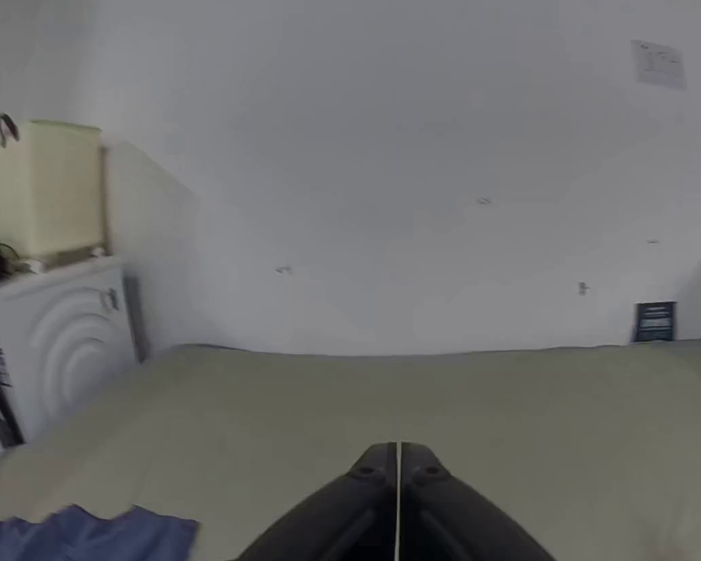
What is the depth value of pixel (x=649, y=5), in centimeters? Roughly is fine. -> Estimated at 85 cm.
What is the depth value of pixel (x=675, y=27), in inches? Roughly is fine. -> Roughly 33 in.
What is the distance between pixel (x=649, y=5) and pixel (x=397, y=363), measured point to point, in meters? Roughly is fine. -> Around 1.56 m.
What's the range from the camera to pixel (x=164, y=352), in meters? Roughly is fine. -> 1.24 m or so.
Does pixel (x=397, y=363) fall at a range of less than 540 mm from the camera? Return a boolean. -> False
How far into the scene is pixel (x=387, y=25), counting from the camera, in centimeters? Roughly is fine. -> Estimated at 105 cm.
